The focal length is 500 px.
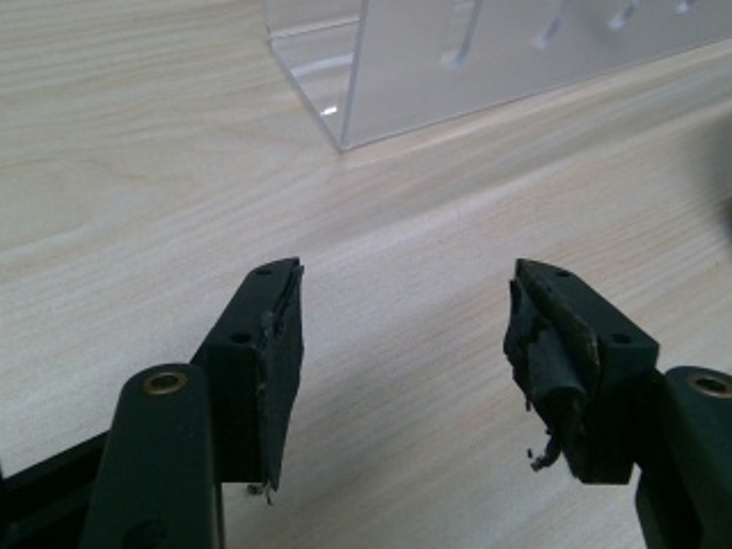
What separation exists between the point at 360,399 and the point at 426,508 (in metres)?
0.030

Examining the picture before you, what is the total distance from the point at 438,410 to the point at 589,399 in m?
0.061

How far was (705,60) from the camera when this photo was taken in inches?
9.32

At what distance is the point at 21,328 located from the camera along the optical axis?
12.5cm

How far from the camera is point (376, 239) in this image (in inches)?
6.10

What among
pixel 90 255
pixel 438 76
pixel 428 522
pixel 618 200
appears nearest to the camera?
pixel 428 522

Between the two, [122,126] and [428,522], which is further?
[122,126]

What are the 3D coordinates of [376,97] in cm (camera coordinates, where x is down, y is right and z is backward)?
(-5.5, 0.3, -15.3)

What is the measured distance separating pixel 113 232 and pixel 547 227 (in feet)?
0.449

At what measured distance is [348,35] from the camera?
0.203 metres

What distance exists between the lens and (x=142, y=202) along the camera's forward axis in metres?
0.149

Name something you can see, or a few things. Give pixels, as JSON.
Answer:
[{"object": "clear rack", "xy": [520, 58]}]

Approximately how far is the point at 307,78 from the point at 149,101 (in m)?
0.057

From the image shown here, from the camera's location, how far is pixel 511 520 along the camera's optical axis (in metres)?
0.118

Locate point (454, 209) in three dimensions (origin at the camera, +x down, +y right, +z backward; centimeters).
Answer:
(-2.2, 2.9, -16.6)

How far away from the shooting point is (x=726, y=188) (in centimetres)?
19.3

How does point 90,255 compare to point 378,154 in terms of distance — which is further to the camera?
point 378,154

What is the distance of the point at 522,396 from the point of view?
13.5 cm
